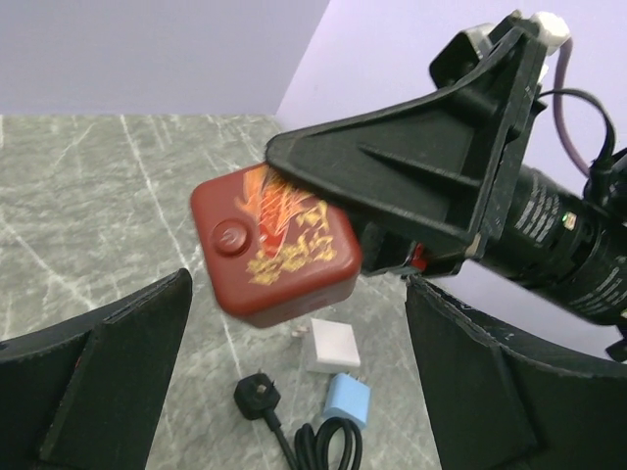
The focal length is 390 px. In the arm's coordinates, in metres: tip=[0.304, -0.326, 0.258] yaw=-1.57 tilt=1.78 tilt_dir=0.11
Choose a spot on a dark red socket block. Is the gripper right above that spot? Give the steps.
Dark red socket block: at (281, 250)
Where the gripper would land: (297, 282)
Gap right in the picture ≈ -0.012 m
Gap up in the picture ≈ 0.000 m
Picture right, in the arm's axes = (cos(yaw), sin(yaw)) = (cos(-1.57), sin(-1.57)) = (0.001, -1.000)
Picture up, in the arm's axes = (-sin(yaw), cos(yaw)) = (1.000, 0.001)
Move = gap right × picture right + gap up × picture up = -0.012 × (0.001, -1.000) + 0.000 × (1.000, 0.001) = (0.000, 0.012) m
Target = tip + move = (0.304, -0.326) + (0.000, 0.012) = (0.304, -0.314) m
Length of the move = √(0.000² + 0.012²) = 0.012 m
Lined up (within 0.02 m)? 0.012 < 0.02, so yes
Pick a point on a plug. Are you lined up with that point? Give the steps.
Plug: at (258, 397)
Where the gripper would land: (297, 282)
Gap right in the picture ≈ 0.063 m (measured in the arm's xy plane; from this camera angle, the point appears left of the landing spot)
Gap up in the picture ≈ 0.079 m (measured in the arm's xy plane; from this camera angle, the point appears below the landing spot)
Picture right, in the arm's axes = (cos(yaw), sin(yaw)) = (cos(-1.57), sin(-1.57)) = (0.001, -1.000)
Picture up, in the arm's axes = (-sin(yaw), cos(yaw)) = (1.000, 0.001)
Move = gap right × picture right + gap up × picture up = 0.063 × (0.001, -1.000) + 0.079 × (1.000, 0.001) = (0.079, -0.063) m
Target = tip + move = (0.304, -0.326) + (0.079, -0.063) = (0.383, -0.389) m
Length of the move = √(0.079² + (-0.063)²) = 0.101 m
Lined up (within 0.02 m)? 0.101 ≥ 0.02, so no
